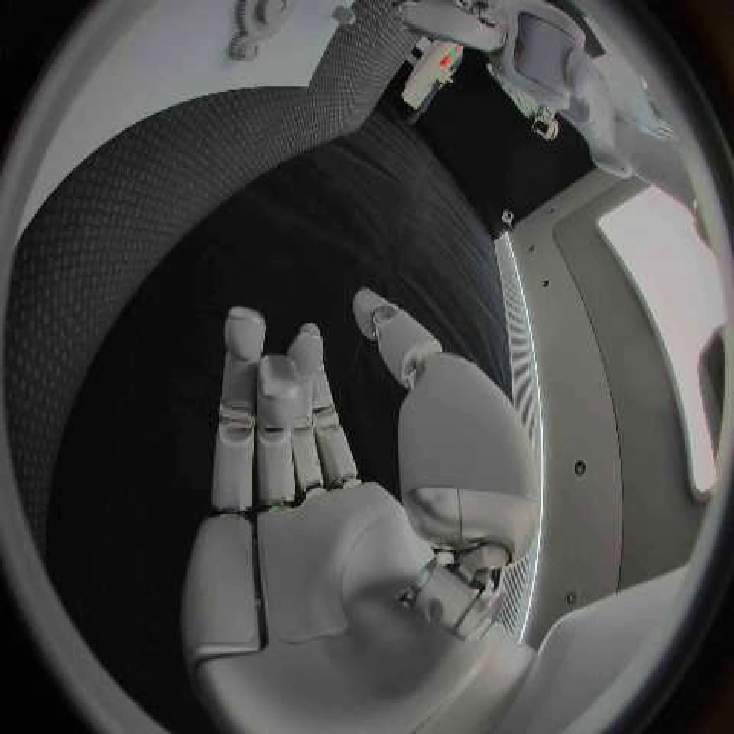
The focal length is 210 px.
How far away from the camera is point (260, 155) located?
0.693 ft
